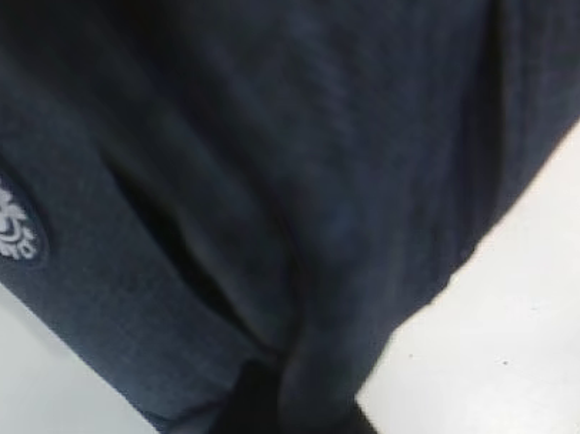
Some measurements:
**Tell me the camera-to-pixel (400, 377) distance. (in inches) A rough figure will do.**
About 10 inches.

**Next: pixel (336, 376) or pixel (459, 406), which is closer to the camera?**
Pixel (336, 376).

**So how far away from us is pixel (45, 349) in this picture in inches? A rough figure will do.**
About 9 inches.

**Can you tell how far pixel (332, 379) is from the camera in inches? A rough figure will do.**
About 4 inches.

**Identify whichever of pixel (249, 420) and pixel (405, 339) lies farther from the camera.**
Pixel (405, 339).

